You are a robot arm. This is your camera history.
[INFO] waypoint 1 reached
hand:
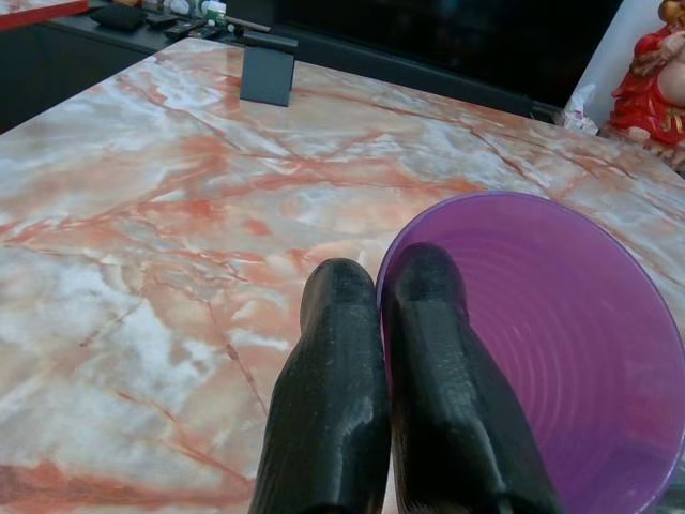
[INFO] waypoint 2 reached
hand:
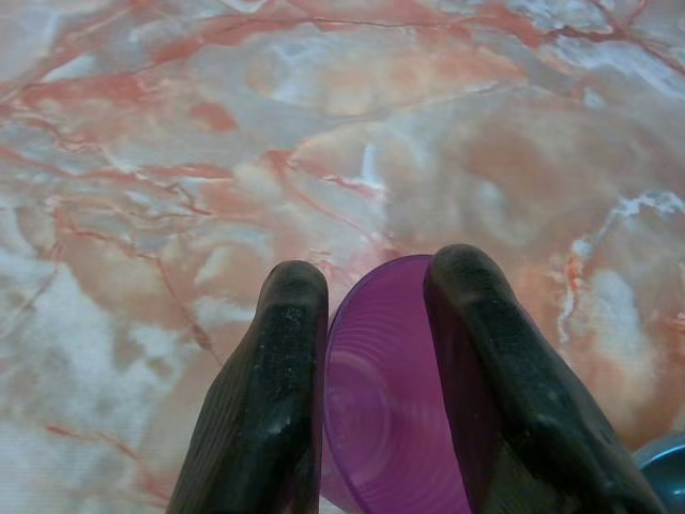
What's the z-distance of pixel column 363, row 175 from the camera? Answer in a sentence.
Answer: Pixel column 363, row 175 sits about 25.3 centimeters away.
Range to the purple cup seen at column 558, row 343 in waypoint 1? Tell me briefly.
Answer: Around 12.9 centimeters.
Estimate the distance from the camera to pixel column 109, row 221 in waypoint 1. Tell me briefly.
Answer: Close to 33.1 centimeters.
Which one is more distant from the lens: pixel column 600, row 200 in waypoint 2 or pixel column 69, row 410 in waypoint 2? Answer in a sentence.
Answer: Pixel column 600, row 200 in waypoint 2 is further.
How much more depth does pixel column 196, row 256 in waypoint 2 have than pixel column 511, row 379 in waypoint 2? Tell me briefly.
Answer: Roughly 14.7 centimeters.
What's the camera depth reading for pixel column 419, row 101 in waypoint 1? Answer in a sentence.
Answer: It's about 74.9 centimeters away.
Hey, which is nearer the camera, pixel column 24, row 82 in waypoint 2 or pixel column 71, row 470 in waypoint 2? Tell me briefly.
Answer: Pixel column 71, row 470 in waypoint 2, I think.
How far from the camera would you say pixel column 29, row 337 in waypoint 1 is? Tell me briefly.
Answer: Estimated at 24.2 centimeters.
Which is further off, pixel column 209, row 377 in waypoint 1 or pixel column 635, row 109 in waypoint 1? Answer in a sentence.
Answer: Pixel column 635, row 109 in waypoint 1 is deeper.
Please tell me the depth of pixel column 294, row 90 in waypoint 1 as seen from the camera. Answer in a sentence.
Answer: Its depth is about 65.5 centimeters.
